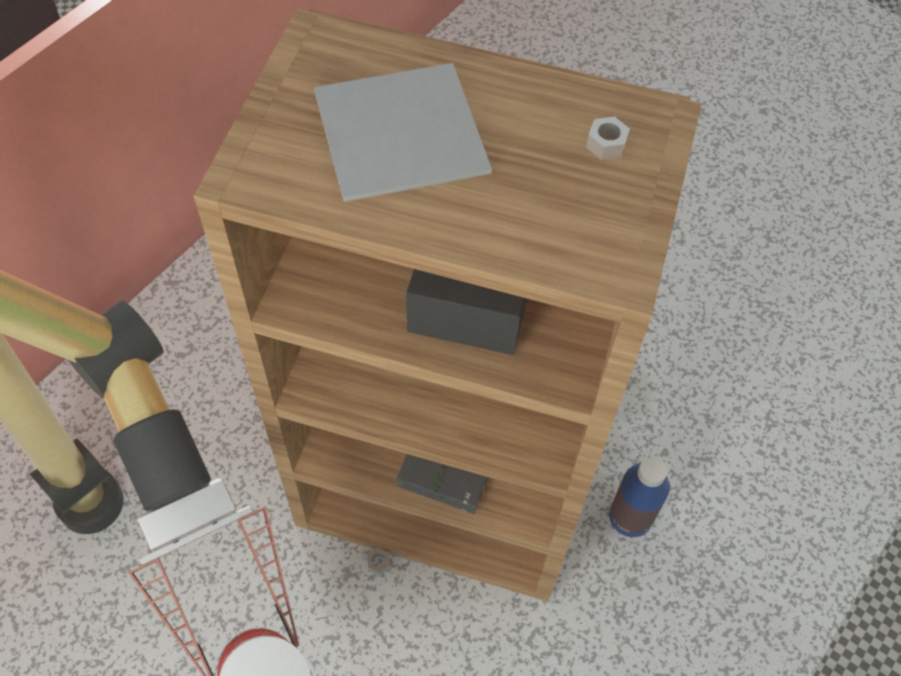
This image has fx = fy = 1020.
distance from camera to pixel 634,503	45.2 inches
distance camera to the bottle near 640,497	44.9 inches
more distant: the nut near 382,568 or the tile near 400,132	the nut
pixel 400,153 compared to pixel 642,372, nearer	pixel 400,153
viewer distance to pixel 637,491	44.9 inches
